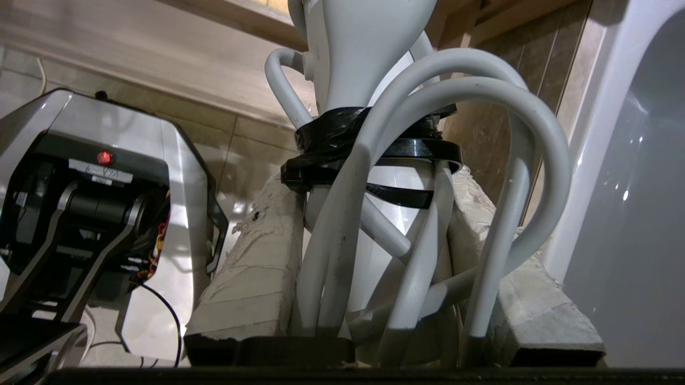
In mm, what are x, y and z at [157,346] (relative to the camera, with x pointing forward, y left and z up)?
(810, 444, -359)

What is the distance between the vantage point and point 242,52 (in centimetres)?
77.6

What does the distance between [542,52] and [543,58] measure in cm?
1.8

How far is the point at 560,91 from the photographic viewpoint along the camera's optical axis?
2.173 feet

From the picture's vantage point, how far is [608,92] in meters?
0.652

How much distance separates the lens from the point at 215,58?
2.503 feet

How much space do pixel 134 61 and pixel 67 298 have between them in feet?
1.937

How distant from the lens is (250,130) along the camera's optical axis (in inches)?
41.31

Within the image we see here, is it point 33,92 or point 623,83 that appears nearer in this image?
point 623,83

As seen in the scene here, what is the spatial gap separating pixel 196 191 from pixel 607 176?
2.859 ft

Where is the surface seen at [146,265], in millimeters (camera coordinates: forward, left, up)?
(855, 493, -177)

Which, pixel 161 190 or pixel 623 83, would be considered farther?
pixel 161 190

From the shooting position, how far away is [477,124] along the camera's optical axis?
0.875m

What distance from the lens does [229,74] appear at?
0.777 meters

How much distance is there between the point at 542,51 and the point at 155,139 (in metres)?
0.860

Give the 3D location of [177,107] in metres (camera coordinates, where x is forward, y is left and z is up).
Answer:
(0.984, 0.478, 0.246)

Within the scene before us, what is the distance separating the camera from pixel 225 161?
1047mm

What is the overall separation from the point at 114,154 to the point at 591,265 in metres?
1.007

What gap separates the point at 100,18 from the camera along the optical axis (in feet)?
2.272

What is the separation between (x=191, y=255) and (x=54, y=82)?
0.589 metres
